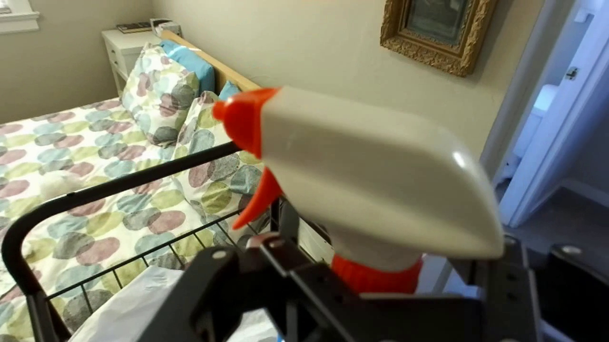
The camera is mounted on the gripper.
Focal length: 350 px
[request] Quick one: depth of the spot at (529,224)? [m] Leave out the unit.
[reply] 1.974
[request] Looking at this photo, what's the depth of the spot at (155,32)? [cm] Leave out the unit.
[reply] 240.8
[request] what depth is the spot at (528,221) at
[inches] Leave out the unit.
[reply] 78.8
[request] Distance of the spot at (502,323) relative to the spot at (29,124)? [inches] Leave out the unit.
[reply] 94.0
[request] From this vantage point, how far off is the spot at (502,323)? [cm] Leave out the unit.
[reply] 7.4
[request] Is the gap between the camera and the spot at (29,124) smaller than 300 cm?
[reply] Yes.
